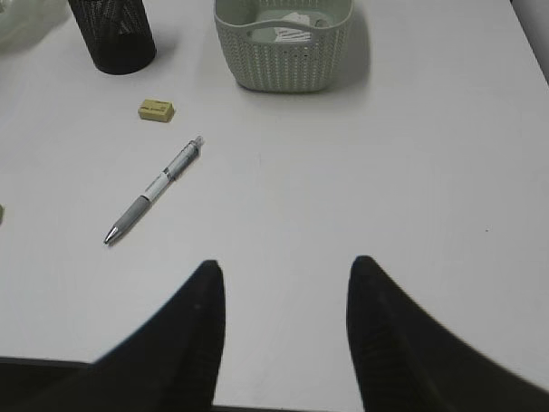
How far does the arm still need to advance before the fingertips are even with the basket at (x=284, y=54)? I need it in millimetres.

Something like 392 millimetres.

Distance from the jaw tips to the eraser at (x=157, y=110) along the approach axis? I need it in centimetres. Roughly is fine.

The eraser at (x=157, y=110) is 39 centimetres ahead.

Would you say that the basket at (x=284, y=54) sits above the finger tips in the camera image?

Yes.

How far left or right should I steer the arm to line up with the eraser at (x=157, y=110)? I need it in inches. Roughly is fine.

My estimate is 5 inches to the left.

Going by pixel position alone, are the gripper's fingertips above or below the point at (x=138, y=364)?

In the photo, the gripper's fingertips are above the point at (x=138, y=364).

